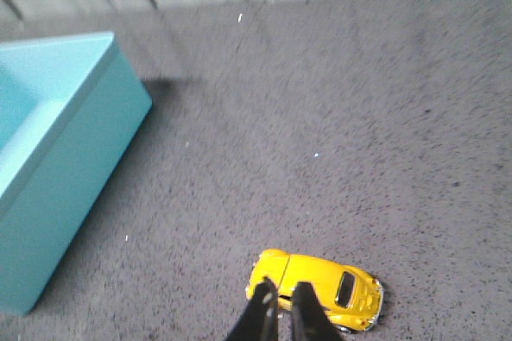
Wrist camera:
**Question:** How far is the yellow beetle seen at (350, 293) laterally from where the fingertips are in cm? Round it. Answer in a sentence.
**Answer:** My estimate is 5cm right.

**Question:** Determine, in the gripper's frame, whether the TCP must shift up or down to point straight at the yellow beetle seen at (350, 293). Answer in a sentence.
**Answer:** You'd move down.

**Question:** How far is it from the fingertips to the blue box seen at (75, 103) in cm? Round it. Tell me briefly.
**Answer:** Around 40cm, I'd say.

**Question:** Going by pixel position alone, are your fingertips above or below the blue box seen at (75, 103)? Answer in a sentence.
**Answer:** In the shot, the fingertips are below the blue box seen at (75, 103).

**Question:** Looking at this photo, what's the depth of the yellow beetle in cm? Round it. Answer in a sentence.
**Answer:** I'd estimate 31cm.

